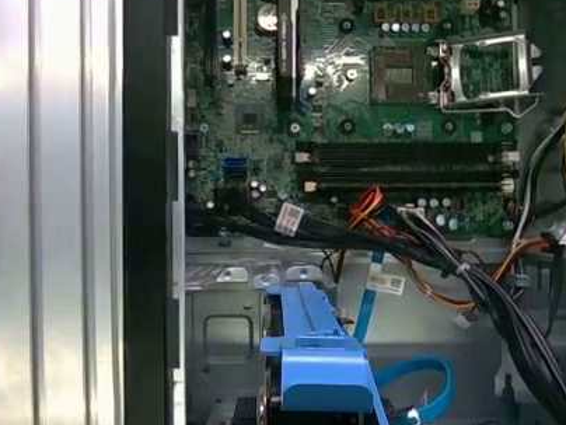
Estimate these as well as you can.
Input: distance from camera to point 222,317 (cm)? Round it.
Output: roughly 42 centimeters
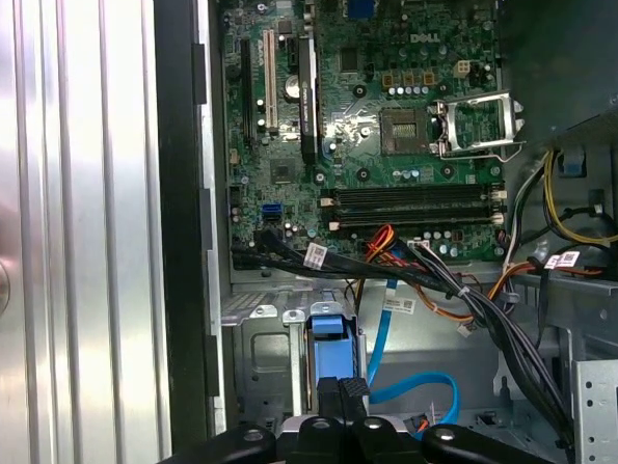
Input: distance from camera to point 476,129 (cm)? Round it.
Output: roughly 37 centimeters
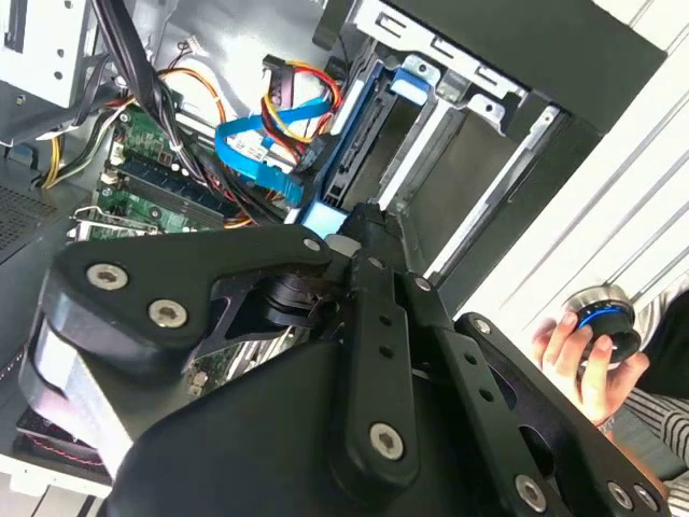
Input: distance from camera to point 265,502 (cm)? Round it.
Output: roughly 5 centimeters
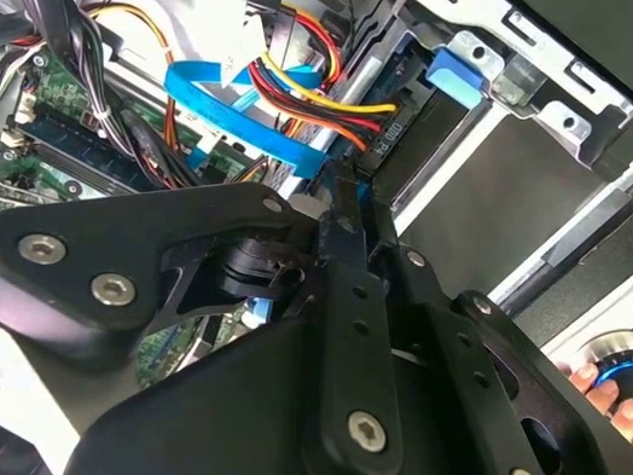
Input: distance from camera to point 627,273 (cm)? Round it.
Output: roughly 15 centimeters
